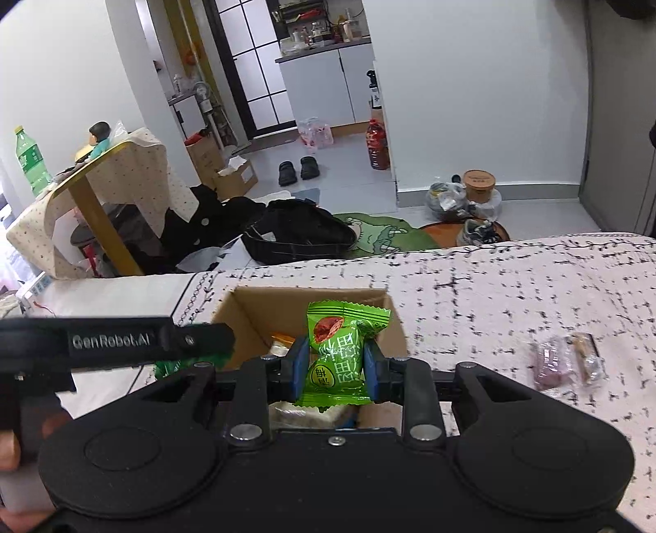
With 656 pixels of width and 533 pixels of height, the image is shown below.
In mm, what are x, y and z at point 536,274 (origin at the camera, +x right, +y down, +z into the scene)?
(232, 5, 301)

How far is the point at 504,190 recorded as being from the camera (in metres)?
1.17

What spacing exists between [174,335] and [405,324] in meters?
0.26

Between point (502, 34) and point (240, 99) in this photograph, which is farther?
point (240, 99)

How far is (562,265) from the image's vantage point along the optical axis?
0.29 m

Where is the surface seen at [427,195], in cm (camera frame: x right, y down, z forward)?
(35.9, -29.5, 115.6)

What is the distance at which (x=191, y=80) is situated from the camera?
7.437 feet

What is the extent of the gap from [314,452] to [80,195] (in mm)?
1007

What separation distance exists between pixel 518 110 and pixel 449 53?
0.36 m

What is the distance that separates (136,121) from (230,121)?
5.647 feet

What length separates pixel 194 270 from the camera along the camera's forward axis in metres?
1.16

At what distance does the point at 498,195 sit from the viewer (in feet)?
3.60

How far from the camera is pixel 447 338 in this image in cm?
28.7

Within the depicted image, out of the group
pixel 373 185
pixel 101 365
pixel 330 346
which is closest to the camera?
pixel 101 365

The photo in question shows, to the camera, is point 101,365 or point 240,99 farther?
point 240,99

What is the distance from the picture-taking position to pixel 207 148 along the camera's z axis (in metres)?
1.66

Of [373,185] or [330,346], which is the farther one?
[373,185]

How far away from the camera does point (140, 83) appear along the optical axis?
1088 millimetres

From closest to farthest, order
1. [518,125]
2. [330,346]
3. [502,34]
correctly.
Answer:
[330,346]
[502,34]
[518,125]

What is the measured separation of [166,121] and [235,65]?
1.57 metres

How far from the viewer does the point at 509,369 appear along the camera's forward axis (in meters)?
0.24

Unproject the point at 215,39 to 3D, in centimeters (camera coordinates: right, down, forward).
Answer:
(-117.6, -222.0, 214.0)

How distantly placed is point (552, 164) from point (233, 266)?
1.39 metres
